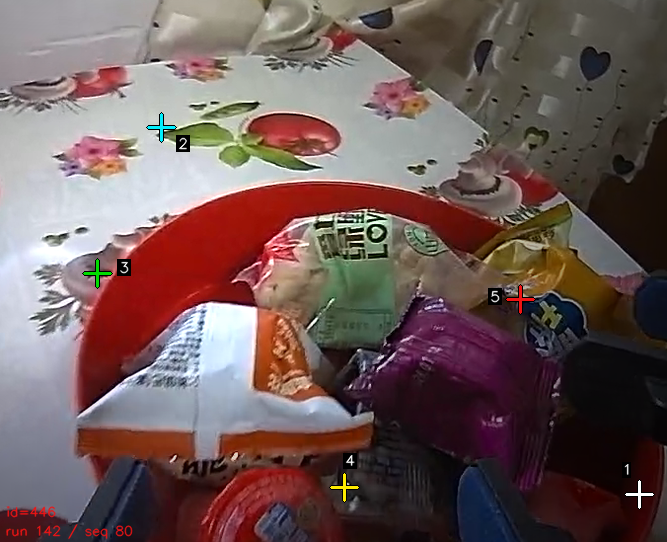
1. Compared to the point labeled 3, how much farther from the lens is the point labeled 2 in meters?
approximately 0.125 meters
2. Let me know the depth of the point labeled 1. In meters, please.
approximately 0.190 meters
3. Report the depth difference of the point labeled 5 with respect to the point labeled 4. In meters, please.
approximately 0.049 meters
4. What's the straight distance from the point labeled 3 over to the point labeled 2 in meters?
approximately 0.163 meters
